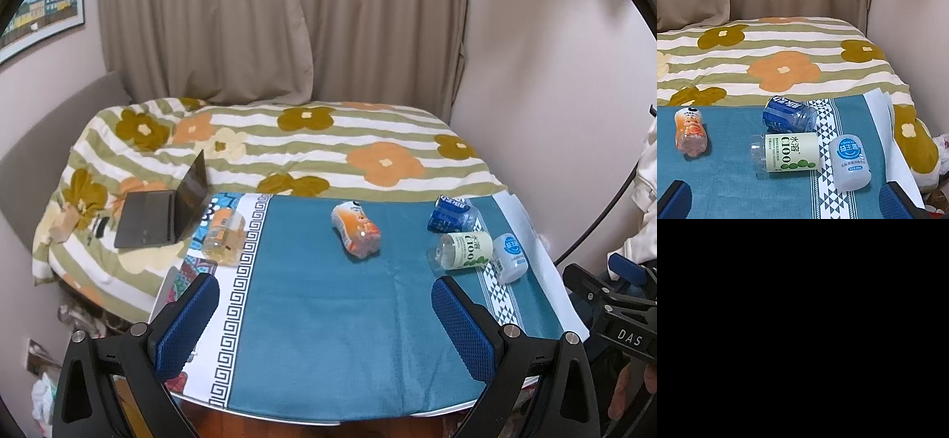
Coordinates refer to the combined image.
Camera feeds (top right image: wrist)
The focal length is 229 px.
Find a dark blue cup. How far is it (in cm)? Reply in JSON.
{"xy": [788, 114], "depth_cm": 39.9}
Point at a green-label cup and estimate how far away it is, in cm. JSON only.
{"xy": [788, 153], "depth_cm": 34.5}
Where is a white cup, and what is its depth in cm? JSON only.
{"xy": [849, 164], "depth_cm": 32.2}
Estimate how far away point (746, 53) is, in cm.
100.6
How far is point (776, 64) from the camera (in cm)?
94.0
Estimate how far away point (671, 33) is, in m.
1.199
